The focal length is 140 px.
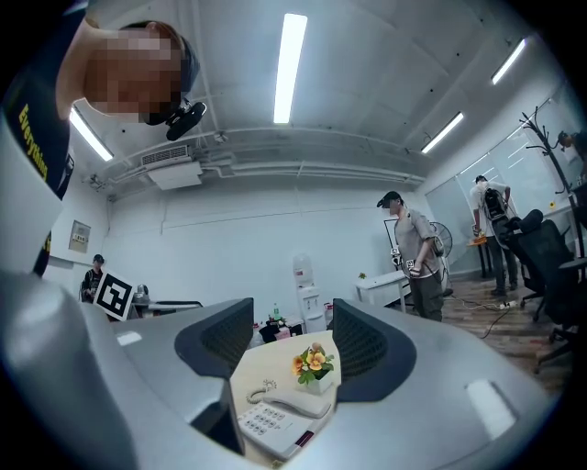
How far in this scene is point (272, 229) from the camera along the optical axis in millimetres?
2343

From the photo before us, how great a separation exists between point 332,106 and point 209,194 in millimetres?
2860

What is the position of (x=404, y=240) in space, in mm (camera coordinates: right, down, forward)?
(1152, 90, 1215)

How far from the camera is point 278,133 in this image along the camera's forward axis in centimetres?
233.4

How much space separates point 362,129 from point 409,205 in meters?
2.419

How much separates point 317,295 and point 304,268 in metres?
0.425

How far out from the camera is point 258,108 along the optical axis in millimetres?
1809

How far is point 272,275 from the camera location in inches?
83.42

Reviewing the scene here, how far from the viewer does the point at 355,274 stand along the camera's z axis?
92.45 inches

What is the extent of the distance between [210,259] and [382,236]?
335.0 cm

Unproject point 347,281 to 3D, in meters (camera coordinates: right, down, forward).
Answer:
(0.957, 0.867, 2.287)

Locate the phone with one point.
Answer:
(271, 425)

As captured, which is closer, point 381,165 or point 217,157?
point 217,157

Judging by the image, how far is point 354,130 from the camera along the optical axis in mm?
2540

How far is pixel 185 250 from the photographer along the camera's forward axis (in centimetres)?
199.3

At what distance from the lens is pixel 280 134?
235.8 centimetres

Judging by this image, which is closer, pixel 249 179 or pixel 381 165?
pixel 249 179

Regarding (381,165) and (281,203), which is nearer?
(281,203)
